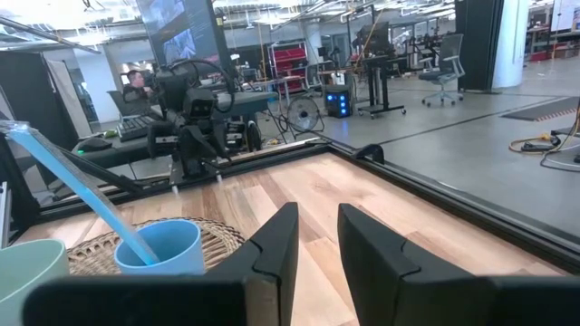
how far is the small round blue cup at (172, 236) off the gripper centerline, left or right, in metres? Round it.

Left 0.14 metres

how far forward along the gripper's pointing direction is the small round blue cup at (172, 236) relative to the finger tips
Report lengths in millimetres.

174 millimetres

